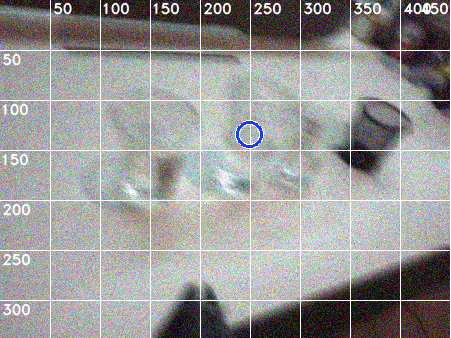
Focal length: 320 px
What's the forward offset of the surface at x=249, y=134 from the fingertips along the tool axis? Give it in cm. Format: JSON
{"estimate_cm": 29.0}
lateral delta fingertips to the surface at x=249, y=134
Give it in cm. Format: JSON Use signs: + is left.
{"left_cm": -2.8}
